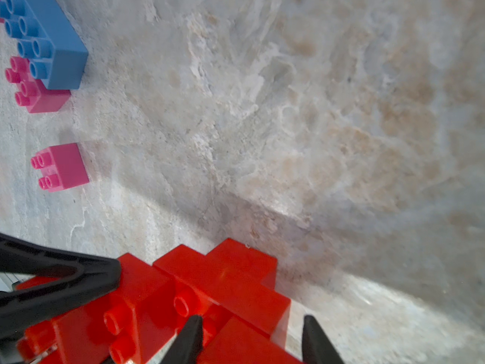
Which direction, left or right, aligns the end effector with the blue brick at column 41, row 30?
left
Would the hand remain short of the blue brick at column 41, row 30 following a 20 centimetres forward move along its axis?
No.
